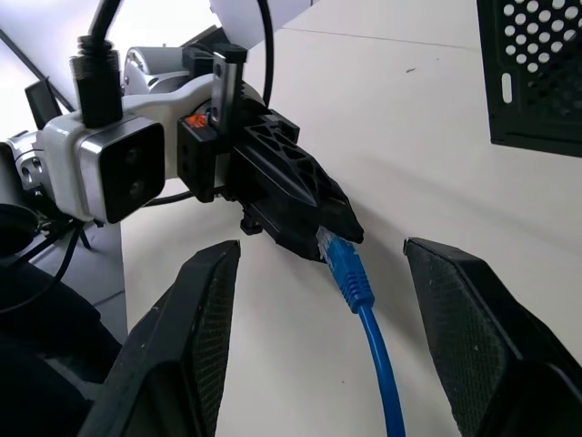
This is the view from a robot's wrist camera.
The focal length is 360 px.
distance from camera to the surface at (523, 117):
220 mm
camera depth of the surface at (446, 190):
235 mm
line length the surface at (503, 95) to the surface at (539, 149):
43 mm
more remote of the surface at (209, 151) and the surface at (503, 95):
the surface at (503, 95)
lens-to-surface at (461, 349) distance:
71 mm
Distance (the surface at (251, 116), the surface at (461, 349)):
145 mm
